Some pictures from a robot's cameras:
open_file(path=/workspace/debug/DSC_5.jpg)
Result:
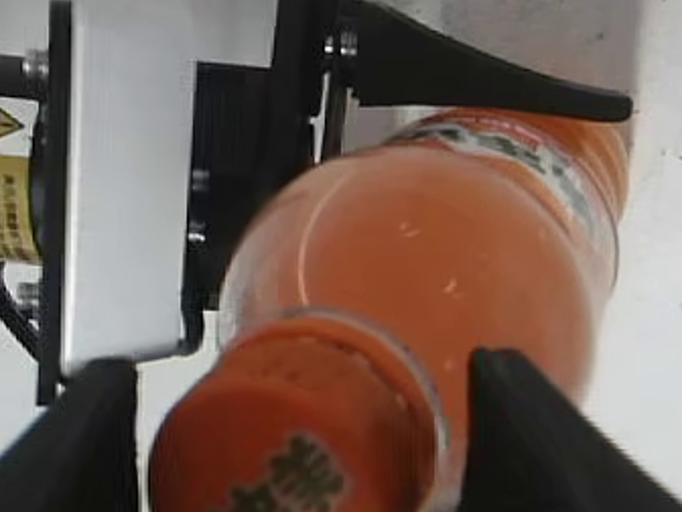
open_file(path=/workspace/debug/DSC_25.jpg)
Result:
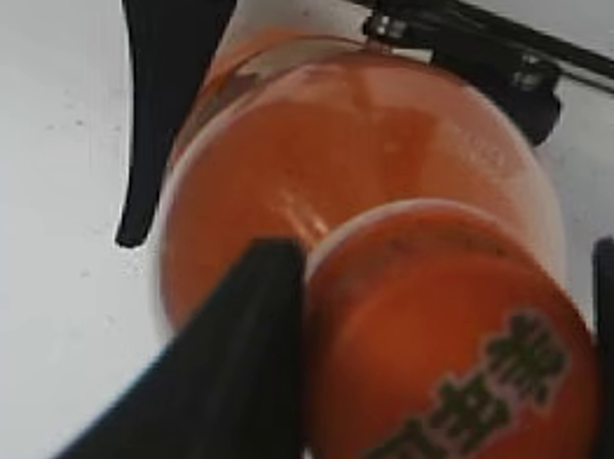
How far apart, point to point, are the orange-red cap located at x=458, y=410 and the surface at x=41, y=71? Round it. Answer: 0.26 metres.
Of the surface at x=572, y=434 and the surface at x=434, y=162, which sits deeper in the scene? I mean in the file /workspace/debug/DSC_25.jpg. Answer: The surface at x=434, y=162.
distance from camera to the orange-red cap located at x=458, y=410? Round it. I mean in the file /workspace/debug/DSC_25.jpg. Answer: 0.11 metres.
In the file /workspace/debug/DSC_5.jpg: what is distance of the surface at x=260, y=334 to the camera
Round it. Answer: 0.11 metres.
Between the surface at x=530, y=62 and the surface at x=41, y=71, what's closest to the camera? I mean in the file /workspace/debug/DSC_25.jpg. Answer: The surface at x=530, y=62.
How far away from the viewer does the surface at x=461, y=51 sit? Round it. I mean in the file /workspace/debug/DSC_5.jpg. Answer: 0.24 metres.
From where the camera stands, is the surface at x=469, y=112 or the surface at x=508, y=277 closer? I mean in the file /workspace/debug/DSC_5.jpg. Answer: The surface at x=508, y=277.
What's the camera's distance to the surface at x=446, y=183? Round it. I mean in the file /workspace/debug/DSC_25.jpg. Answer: 0.15 metres.
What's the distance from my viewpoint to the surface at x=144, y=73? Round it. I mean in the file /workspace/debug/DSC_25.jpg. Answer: 0.26 metres.
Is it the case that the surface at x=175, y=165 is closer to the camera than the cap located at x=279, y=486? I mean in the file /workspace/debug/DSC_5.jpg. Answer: No.
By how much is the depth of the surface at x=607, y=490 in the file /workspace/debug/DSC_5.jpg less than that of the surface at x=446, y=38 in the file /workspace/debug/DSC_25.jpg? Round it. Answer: 0.16 metres.
